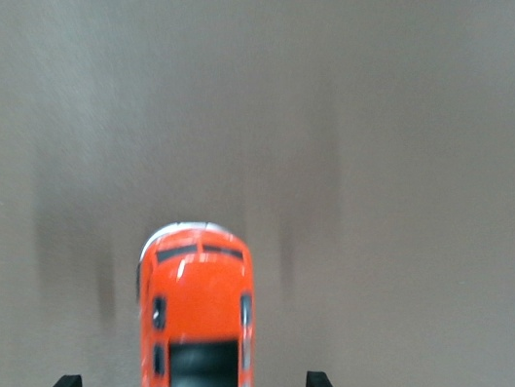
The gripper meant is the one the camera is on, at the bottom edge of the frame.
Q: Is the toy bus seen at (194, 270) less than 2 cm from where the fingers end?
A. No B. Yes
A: A
